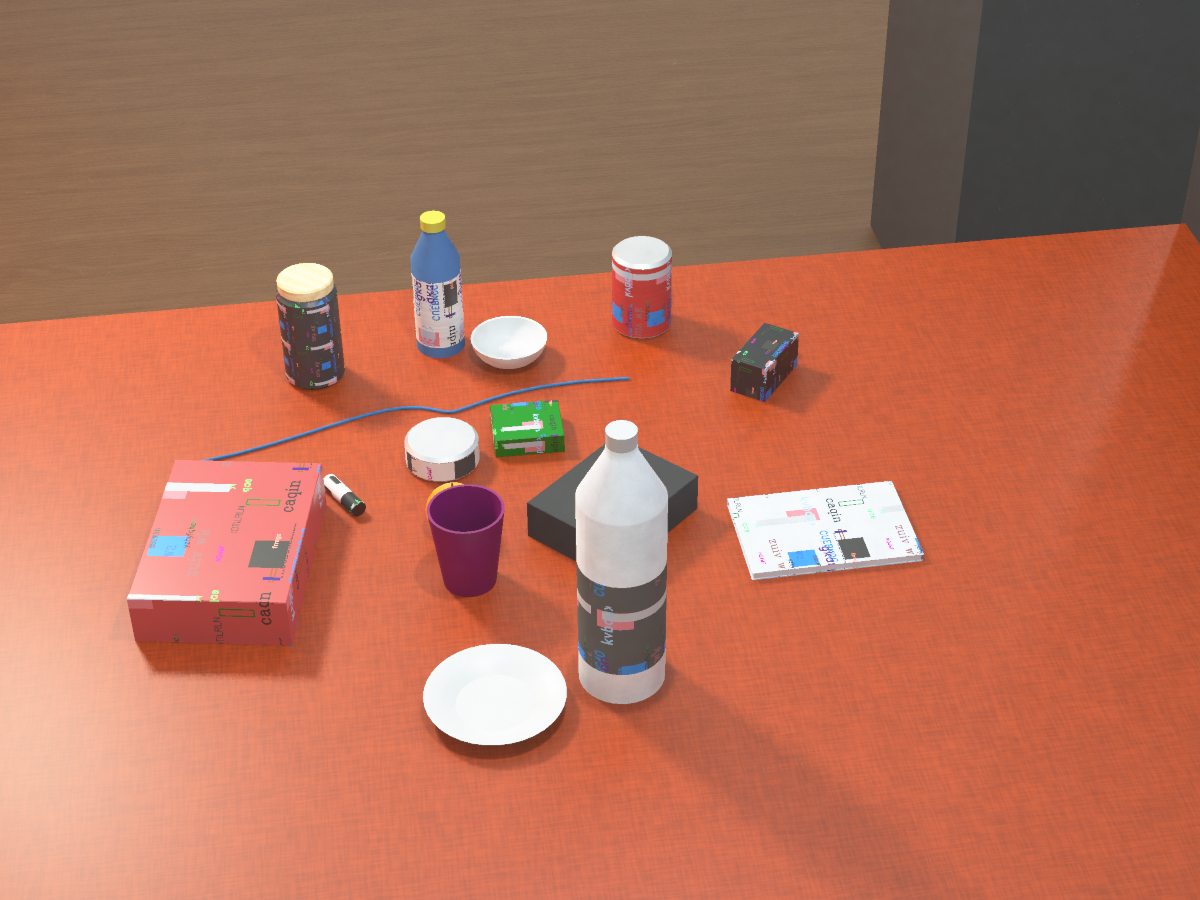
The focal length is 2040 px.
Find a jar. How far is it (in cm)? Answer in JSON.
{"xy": [310, 326], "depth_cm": 240.3}
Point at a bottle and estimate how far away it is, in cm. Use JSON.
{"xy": [437, 290], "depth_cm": 245.6}
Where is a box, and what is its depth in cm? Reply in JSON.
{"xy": [527, 428], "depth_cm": 236.0}
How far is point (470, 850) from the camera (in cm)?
188.9
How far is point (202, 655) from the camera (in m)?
2.099
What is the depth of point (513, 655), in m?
2.075
